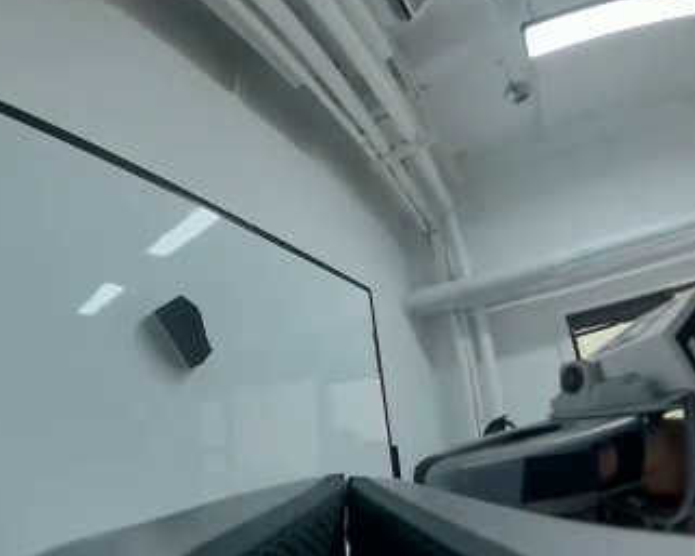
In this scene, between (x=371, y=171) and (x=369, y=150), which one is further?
(x=371, y=171)

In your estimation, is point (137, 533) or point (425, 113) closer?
point (137, 533)

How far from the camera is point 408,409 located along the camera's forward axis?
1.975 m

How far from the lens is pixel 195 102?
3.770 ft

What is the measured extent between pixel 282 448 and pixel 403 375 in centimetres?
156.1

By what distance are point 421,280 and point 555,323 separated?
1.172 metres

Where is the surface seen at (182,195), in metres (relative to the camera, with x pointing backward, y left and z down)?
(-0.611, 0.326, -0.170)

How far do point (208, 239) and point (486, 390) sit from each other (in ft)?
7.616

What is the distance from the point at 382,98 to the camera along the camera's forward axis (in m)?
1.656

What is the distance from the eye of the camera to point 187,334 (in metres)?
0.491

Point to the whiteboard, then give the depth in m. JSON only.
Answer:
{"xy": [44, 412], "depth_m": 0.297}

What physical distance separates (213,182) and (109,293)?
786 millimetres

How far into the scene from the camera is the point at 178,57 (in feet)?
3.700

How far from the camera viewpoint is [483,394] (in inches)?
90.43

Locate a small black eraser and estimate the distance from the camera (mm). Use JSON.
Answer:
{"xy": [178, 334], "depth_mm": 479}

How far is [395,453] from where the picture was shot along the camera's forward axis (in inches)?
39.99

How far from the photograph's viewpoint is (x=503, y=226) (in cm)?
260.9

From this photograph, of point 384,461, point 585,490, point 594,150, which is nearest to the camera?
point 585,490

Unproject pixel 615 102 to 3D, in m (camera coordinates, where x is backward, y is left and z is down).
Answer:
(-2.251, -2.317, -1.594)
